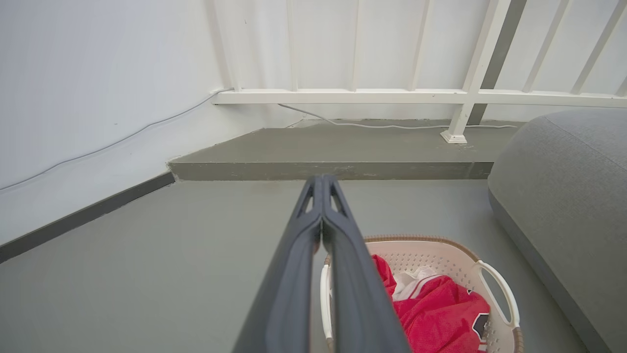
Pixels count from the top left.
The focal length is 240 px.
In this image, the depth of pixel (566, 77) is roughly 81.0 centimetres.
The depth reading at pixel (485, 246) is 58.7 centimetres.
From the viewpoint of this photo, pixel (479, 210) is 68.9 centimetres away.
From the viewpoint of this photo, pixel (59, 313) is 46.6 centimetres away.
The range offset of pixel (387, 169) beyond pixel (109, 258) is 20.8 centimetres.
